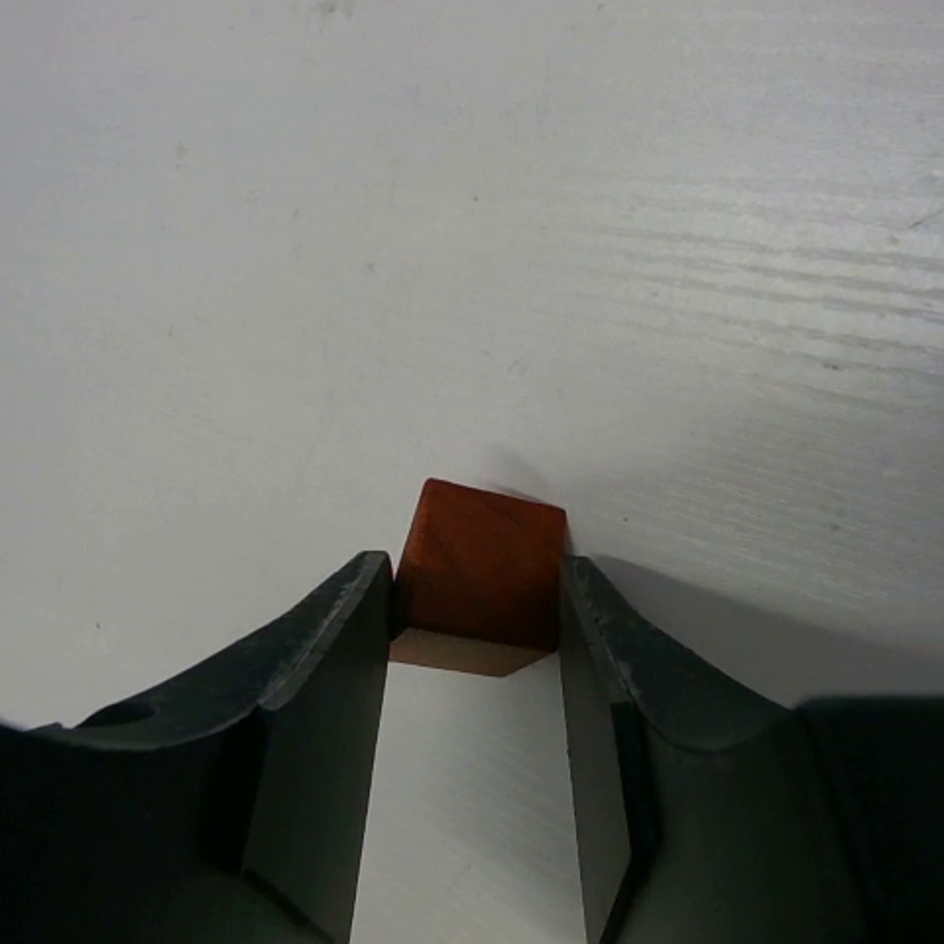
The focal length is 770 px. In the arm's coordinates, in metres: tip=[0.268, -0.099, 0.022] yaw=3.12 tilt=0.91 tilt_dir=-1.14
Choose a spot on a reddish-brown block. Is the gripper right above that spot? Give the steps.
Reddish-brown block: at (480, 565)
Spot straight below the gripper: (476, 571)
Offset right in the image ≈ 0.005 m
Offset up in the image ≈ 0.003 m
Image right, in the arm's axes = (cos(yaw), sin(yaw)) = (cos(3.12), sin(3.12)) = (-1.000, 0.022)
Image up, in the arm's axes = (-sin(yaw), cos(yaw)) = (-0.022, -1.000)
Move = offset right × image right + offset up × image up = 0.005 × (-1.000, 0.022) + 0.003 × (-0.022, -1.000) = (-0.005, -0.003) m
New position = tip + move = (0.268, -0.099) + (-0.005, -0.003) = (0.263, -0.102) m
Distance to move = √((-0.005)² + (-0.003)²) = 0.006 m
Lined up (within 0.02 m)? 0.006 < 0.02, so yes
